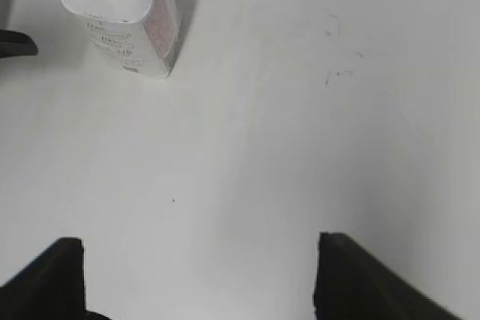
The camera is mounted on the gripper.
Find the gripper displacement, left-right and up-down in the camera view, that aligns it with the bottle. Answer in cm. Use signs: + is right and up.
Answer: -4.1, 5.1
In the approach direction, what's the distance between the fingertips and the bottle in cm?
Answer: 19.2
